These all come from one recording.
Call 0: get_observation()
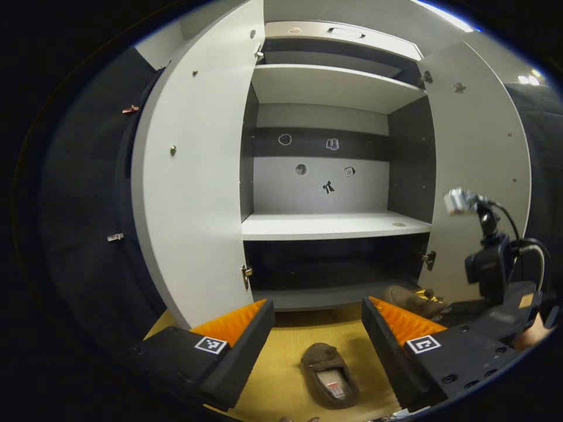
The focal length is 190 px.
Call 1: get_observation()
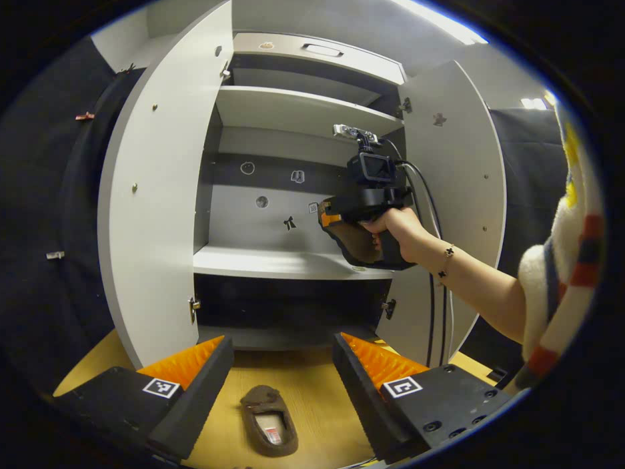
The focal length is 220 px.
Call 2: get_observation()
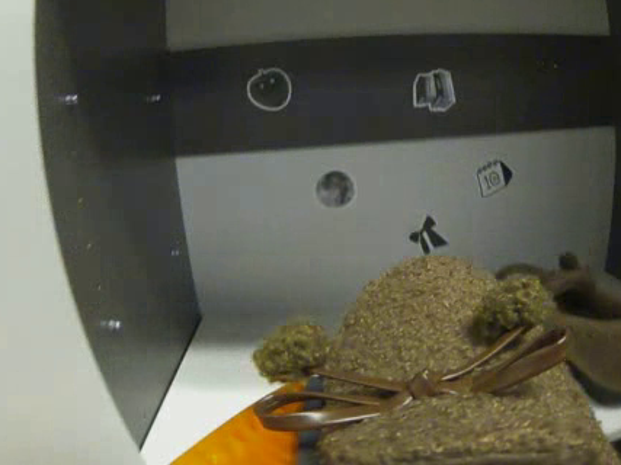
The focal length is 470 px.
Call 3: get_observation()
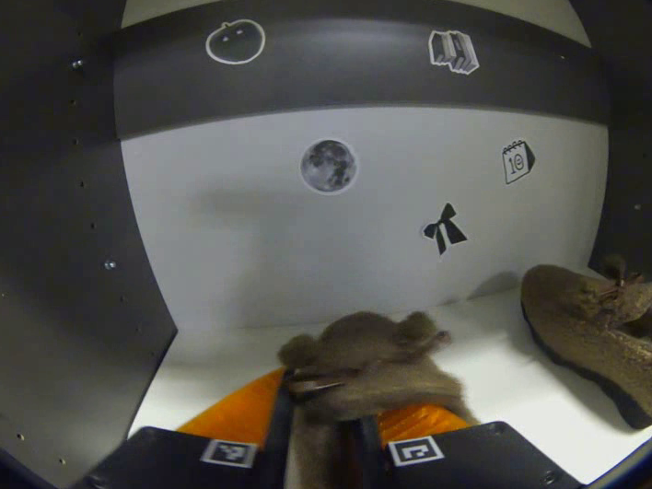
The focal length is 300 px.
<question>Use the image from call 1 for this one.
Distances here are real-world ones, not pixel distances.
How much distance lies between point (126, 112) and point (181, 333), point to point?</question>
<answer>36.5 cm</answer>
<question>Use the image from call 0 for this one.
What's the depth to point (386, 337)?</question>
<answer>6.8 cm</answer>
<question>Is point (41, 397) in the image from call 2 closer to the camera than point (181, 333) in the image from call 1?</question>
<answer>yep</answer>
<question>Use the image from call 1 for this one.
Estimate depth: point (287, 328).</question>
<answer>47.9 cm</answer>
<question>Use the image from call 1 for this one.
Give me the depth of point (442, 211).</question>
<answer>36.3 cm</answer>
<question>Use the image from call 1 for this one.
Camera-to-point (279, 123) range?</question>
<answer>59.0 cm</answer>
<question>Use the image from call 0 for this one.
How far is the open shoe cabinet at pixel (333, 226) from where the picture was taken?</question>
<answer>40.8 cm</answer>
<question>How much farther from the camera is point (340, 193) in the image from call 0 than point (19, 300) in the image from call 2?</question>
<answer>46.2 cm</answer>
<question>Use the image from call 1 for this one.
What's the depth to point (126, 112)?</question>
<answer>9.7 cm</answer>
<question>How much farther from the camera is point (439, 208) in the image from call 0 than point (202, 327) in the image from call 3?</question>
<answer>6.5 cm</answer>
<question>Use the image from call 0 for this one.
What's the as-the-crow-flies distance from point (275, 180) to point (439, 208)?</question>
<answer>51.2 cm</answer>
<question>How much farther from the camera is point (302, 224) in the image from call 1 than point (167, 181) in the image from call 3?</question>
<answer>49.5 cm</answer>
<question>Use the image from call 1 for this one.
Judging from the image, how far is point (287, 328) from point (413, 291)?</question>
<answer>31.3 cm</answer>
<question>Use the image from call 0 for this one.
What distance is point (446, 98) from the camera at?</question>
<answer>24.0 cm</answer>
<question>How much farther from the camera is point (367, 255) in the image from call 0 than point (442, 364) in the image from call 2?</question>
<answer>48.3 cm</answer>
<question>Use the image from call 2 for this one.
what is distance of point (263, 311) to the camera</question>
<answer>52.3 cm</answer>
